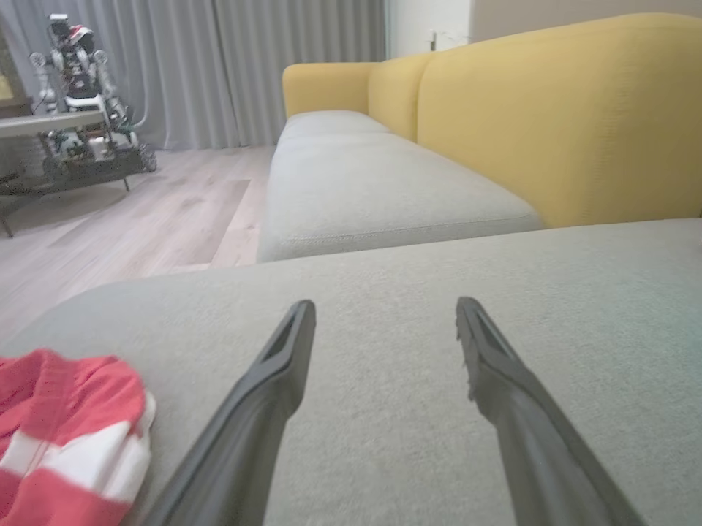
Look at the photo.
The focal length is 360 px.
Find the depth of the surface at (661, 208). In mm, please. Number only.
625

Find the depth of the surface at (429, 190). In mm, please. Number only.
728

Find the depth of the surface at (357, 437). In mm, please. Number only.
212

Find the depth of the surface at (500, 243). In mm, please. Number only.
450

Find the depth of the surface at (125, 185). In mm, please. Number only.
2302

